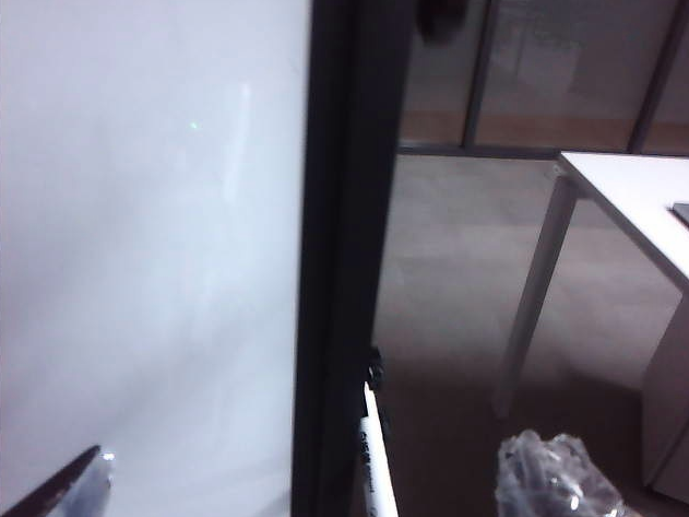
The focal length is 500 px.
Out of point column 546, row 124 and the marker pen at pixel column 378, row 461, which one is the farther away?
point column 546, row 124
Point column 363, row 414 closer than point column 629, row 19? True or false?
true
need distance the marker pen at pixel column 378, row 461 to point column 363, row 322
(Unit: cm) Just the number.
9.6
